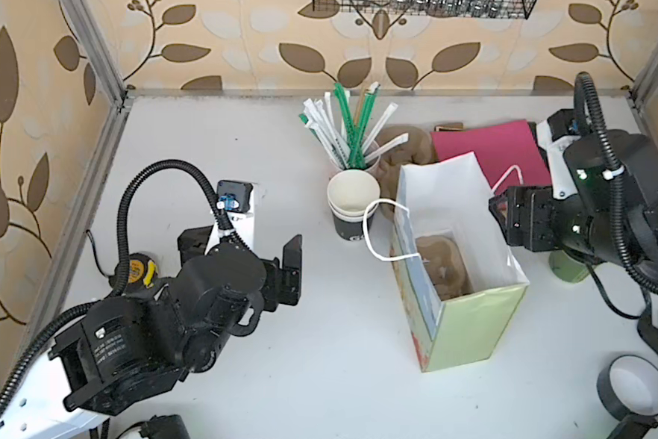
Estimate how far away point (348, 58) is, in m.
1.189
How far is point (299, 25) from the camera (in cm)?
110.9
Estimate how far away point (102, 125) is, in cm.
124.3
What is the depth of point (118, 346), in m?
0.442
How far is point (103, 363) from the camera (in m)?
0.436
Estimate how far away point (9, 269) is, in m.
0.885
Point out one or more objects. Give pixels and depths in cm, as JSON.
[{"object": "single brown pulp cup carrier", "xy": [440, 255], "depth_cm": 95.5}, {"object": "stack of paper cups", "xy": [351, 192], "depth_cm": 91.7}, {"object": "grey tape roll", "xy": [629, 386], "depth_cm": 83.6}, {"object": "white wrapped straw", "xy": [320, 117], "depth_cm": 94.3}, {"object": "green wrapped straw", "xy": [356, 125], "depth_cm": 97.5}]
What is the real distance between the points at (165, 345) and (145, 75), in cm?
88.3
